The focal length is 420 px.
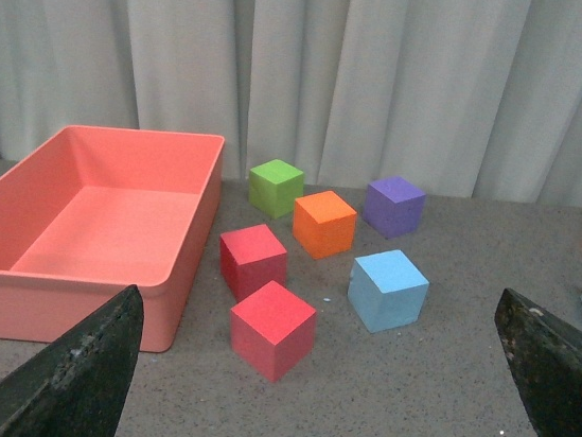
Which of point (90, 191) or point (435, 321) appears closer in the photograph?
point (435, 321)

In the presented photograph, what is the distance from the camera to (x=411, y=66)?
624 millimetres

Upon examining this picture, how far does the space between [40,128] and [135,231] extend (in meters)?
0.314

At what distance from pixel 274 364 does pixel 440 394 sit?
16.2 cm

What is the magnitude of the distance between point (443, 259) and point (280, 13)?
40.1 centimetres

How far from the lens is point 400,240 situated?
2.015 ft

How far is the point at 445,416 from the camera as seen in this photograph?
14.98 inches

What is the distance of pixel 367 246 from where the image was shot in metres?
0.594

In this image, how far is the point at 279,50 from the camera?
601 millimetres

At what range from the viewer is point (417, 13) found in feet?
1.920

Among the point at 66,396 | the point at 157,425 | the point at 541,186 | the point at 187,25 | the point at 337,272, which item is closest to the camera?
the point at 66,396

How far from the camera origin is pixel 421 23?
592 millimetres

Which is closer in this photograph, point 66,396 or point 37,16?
point 66,396

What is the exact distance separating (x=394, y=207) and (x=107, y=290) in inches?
15.05

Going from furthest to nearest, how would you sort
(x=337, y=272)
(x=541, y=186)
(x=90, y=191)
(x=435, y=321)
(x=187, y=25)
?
(x=541, y=186) > (x=90, y=191) > (x=187, y=25) > (x=337, y=272) > (x=435, y=321)

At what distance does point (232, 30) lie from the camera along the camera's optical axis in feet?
1.998

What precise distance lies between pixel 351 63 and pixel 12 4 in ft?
1.677

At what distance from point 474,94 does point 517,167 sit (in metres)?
0.160

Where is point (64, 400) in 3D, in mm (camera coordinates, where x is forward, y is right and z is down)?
(67, -37, 30)

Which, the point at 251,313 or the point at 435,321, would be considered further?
the point at 435,321

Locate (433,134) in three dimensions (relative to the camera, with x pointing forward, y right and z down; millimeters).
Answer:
(665, 220, -131)

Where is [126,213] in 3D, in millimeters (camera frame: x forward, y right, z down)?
(614, -242, -7)

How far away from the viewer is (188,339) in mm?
428
